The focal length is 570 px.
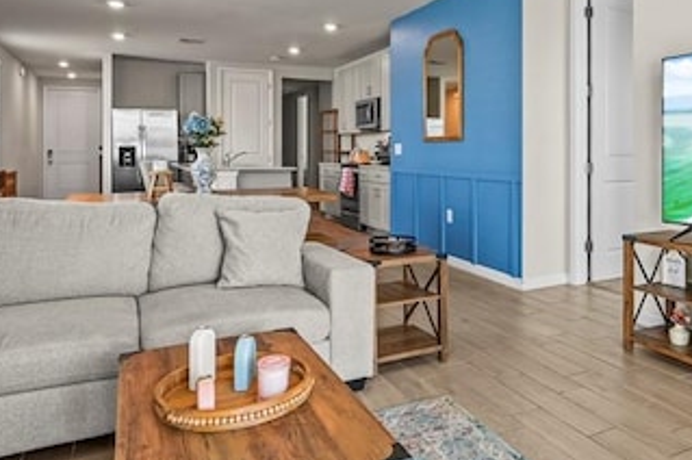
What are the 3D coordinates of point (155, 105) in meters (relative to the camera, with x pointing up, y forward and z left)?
(2.06, 9.51, 2.96)

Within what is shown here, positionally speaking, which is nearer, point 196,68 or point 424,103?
point 424,103

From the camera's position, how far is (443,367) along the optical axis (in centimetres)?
305

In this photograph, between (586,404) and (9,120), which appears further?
(9,120)

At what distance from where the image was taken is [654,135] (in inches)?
125

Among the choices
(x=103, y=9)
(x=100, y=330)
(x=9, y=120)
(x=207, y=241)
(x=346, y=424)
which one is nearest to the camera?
(x=346, y=424)

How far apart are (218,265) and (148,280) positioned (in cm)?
31

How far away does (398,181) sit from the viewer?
6615 millimetres

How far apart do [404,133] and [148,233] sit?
393cm

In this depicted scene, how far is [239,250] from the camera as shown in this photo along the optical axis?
114 inches

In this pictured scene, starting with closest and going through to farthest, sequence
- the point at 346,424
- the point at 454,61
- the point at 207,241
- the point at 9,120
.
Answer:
1. the point at 346,424
2. the point at 207,241
3. the point at 454,61
4. the point at 9,120

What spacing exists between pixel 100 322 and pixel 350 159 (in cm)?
638

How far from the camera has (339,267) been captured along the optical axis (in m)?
2.75

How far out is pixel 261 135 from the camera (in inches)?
384

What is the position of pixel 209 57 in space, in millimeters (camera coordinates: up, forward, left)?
(2768, 9120, 2084)

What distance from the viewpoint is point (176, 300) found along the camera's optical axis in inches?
107

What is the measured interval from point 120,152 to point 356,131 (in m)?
3.64

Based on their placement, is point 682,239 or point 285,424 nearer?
point 285,424

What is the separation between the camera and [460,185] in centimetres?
523

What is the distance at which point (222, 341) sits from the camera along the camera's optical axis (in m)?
2.22

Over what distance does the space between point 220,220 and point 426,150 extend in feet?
11.0

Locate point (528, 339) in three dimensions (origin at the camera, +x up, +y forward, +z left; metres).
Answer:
(-0.64, 3.37, -1.10)

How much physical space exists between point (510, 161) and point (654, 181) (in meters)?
1.36
